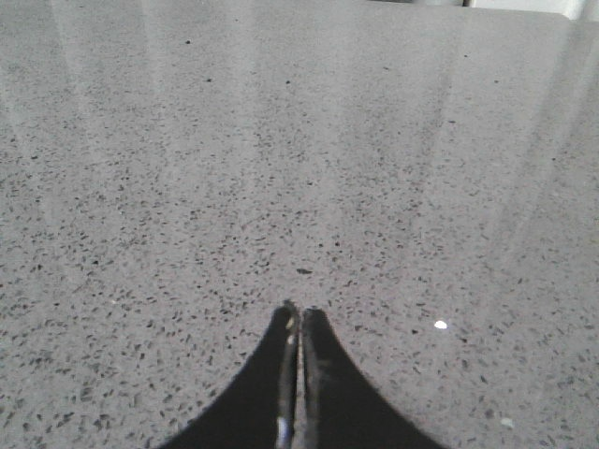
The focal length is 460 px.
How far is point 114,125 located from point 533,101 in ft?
0.950

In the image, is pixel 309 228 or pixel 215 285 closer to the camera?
pixel 215 285

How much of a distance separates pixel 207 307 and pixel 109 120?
0.167 meters

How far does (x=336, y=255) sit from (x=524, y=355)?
7.9 centimetres

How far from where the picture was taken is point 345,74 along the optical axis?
36.3cm

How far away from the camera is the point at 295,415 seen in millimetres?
89

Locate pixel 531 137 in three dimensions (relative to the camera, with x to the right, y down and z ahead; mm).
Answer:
(145, -49, 294)

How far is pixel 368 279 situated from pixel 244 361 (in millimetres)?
61

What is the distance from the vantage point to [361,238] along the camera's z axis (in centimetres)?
20.7

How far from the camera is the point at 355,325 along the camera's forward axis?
168 millimetres

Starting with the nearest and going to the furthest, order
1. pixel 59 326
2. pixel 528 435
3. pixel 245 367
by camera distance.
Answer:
pixel 245 367 → pixel 528 435 → pixel 59 326

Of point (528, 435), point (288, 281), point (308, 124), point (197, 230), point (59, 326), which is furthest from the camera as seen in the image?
point (308, 124)

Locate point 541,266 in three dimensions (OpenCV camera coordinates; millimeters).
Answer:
(103, 22, 199)

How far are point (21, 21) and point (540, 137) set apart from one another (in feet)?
1.487

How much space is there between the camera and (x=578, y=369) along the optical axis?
6.25 inches

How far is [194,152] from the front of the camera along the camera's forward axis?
0.258 metres

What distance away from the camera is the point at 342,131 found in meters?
0.288

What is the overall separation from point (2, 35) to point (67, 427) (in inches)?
15.39

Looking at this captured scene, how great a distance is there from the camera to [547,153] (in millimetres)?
278

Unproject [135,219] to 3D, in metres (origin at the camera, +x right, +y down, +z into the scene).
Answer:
(-0.076, 0.002, 0.207)

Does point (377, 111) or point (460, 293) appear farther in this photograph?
point (377, 111)

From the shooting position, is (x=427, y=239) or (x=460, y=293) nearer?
(x=460, y=293)

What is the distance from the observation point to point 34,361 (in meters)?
0.149
